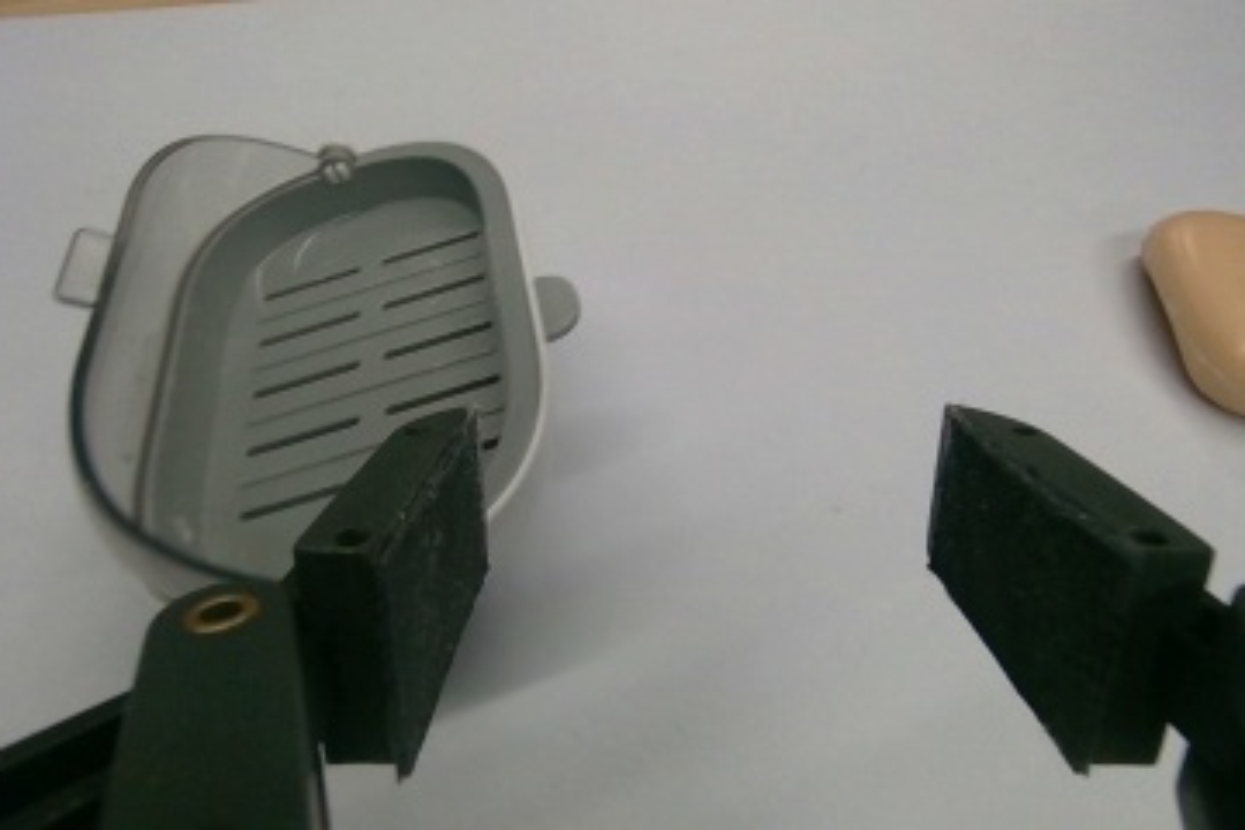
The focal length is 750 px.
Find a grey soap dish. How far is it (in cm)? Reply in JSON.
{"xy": [319, 309], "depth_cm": 18.4}
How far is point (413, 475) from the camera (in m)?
0.082
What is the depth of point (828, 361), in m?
0.233
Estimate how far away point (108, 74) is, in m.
0.295
